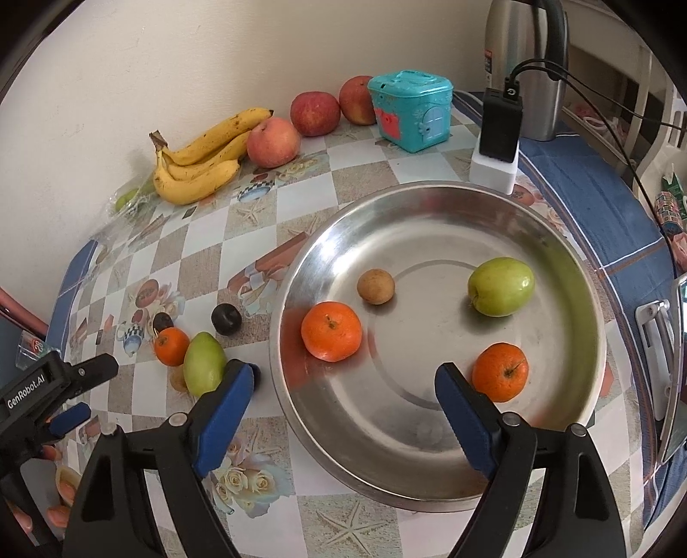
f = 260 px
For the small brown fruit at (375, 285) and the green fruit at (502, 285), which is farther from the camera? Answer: small brown fruit
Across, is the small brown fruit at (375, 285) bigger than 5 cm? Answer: No
